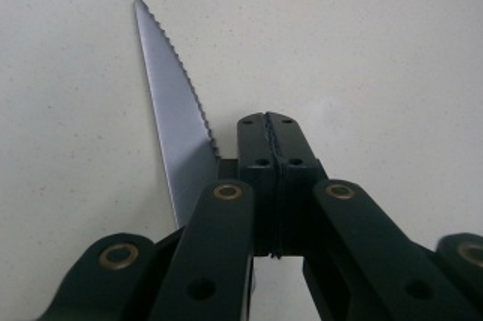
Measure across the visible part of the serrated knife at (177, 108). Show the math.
Actual span ~ 1.4 cm
Edges: (155, 113), (199, 105)
Span in the image = sqrt((199 - 155)**2 + (113 - 105)**2) = 45 px
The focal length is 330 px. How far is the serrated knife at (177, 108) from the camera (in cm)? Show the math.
Distance = focal length * actual span / span in the image = 330 * 1.4 / 45 = 10.3 cm
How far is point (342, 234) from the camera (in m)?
0.061
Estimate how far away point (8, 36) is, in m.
0.095
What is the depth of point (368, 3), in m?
0.142
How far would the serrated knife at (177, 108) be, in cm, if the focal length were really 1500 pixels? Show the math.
Distance = focal length * actual span / span in the image = 1500 * 1.4 / 45 = 46.7 cm
